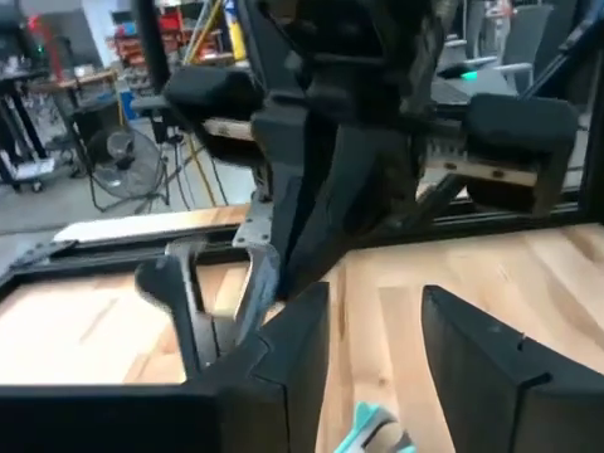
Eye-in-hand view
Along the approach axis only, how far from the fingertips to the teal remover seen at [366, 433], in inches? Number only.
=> 4.3
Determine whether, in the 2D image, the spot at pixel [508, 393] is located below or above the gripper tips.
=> below
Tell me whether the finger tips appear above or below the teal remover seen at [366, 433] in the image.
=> above
